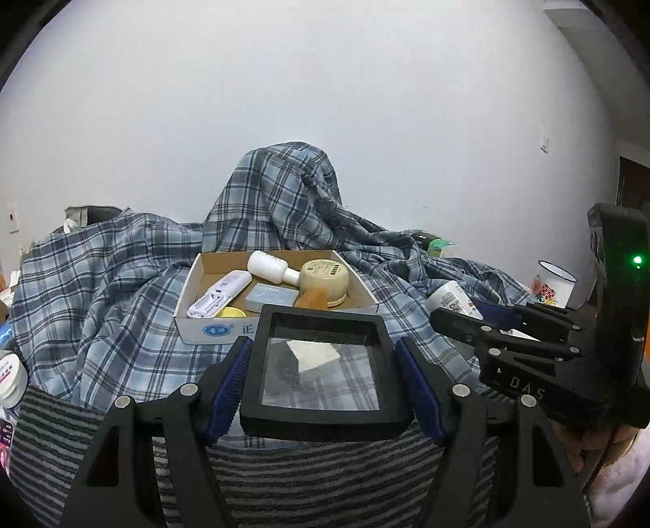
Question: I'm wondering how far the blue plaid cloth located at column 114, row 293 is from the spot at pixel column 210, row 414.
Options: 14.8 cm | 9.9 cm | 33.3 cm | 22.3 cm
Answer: 33.3 cm

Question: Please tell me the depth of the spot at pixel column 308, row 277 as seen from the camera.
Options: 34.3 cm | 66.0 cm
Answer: 34.3 cm

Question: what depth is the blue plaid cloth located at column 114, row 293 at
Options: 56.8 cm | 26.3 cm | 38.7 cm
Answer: 26.3 cm

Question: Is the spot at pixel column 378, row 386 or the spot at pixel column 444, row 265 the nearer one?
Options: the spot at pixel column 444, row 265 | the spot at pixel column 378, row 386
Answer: the spot at pixel column 378, row 386

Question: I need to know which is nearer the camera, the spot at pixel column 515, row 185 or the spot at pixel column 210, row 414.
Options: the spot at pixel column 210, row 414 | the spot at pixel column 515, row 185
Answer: the spot at pixel column 210, row 414

